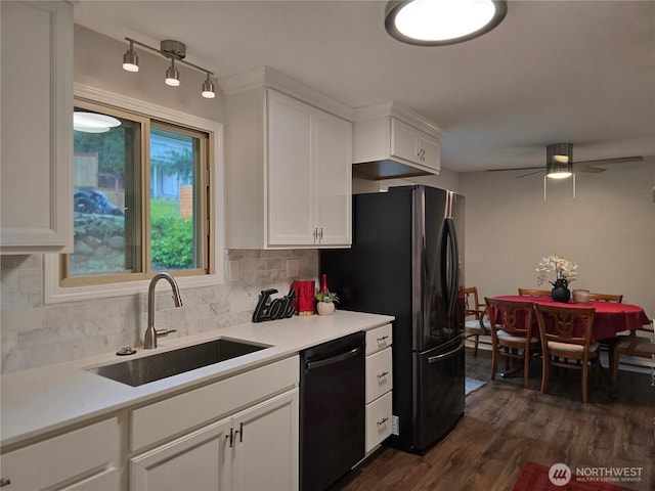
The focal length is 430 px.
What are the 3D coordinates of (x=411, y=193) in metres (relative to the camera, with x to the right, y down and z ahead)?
(0.56, -0.34, 2.84)

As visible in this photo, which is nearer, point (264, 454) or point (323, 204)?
point (264, 454)

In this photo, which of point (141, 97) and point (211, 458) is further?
point (141, 97)

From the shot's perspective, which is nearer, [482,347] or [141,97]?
[141,97]

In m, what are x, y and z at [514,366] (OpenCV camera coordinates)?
(2.09, 1.36, 4.78)

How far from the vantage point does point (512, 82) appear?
2545mm

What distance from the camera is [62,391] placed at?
1.50 metres

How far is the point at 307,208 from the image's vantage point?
8.89ft

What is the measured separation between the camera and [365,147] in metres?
3.09

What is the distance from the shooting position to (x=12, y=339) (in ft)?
5.57

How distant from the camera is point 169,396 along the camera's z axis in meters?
1.56

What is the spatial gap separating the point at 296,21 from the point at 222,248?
131cm

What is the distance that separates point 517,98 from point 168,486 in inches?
115

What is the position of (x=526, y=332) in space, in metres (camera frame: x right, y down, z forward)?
(1.92, 0.85, 4.14)

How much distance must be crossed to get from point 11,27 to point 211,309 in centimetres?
158

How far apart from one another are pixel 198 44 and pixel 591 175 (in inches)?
196

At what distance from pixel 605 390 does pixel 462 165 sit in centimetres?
292

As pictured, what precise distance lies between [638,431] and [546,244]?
282 centimetres

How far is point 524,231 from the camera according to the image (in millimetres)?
5711

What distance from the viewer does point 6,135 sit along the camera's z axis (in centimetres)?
138

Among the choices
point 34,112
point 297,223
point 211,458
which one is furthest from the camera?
point 297,223

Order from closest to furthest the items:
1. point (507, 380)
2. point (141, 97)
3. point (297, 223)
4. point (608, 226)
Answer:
point (141, 97) → point (297, 223) → point (507, 380) → point (608, 226)

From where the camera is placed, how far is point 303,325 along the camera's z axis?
2.65m
